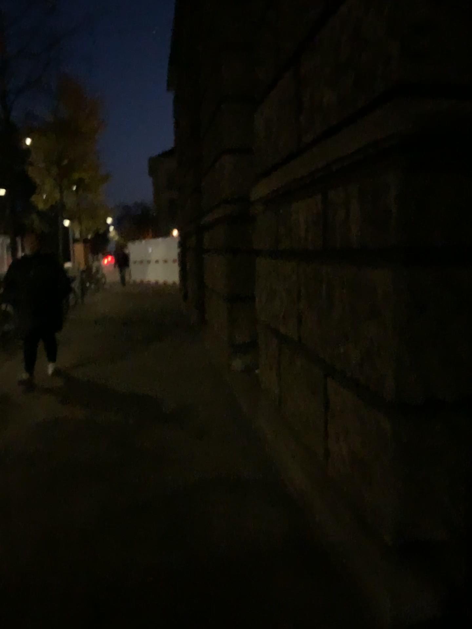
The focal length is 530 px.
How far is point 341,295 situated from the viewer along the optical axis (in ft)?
7.20

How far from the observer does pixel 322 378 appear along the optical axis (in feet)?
8.04

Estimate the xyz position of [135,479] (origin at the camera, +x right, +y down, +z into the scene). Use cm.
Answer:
(-59, 101, 312)

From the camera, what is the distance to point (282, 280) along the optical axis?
317 cm

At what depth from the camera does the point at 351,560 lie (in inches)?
82.0

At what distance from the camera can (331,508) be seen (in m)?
2.37

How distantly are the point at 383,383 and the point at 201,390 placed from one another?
10.8 feet

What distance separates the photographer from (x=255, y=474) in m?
3.13

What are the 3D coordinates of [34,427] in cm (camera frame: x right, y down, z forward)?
(-157, 94, 412)

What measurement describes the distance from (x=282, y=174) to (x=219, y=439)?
6.29 feet

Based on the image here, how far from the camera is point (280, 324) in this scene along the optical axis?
324 centimetres

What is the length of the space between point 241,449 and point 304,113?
2.14 metres

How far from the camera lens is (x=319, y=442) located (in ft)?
8.30

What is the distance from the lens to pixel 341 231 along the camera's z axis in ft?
7.15

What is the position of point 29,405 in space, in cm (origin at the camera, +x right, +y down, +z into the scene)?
(-184, 88, 473)
